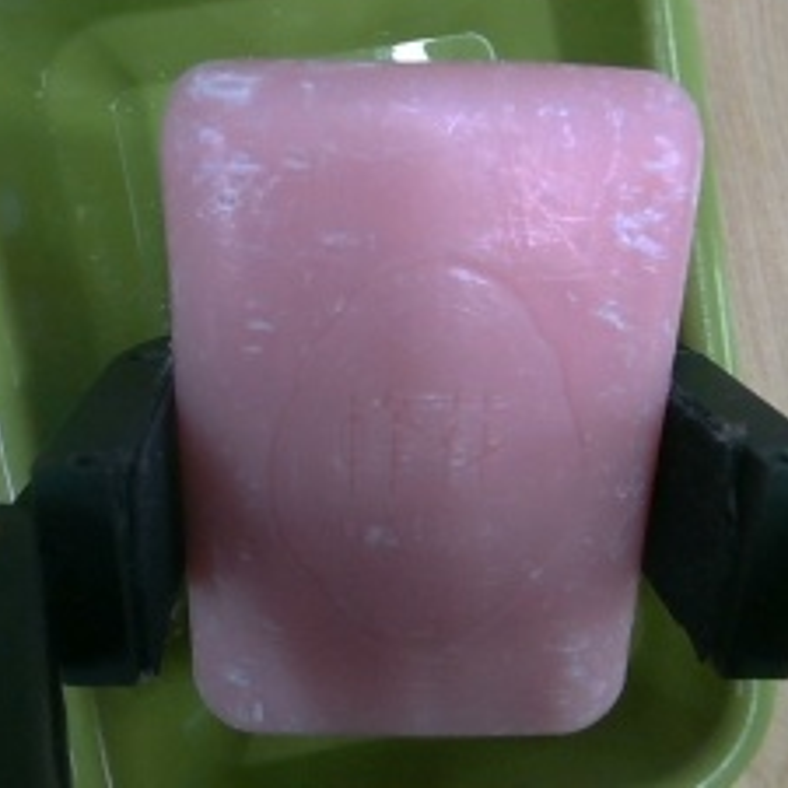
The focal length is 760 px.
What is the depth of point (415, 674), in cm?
7.5
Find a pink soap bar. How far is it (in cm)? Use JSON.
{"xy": [429, 215], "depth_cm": 6.1}
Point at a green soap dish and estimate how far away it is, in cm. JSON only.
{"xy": [57, 33], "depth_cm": 9.7}
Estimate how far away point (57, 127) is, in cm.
10.0
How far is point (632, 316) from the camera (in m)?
0.064
